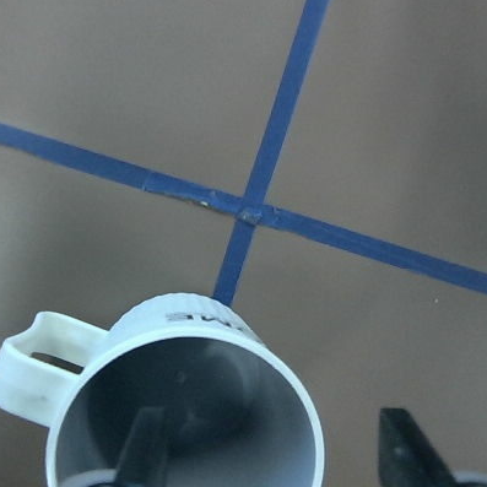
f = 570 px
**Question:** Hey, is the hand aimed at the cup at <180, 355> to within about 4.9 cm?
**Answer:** yes

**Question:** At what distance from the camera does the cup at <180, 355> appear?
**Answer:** The depth is 26.9 cm.

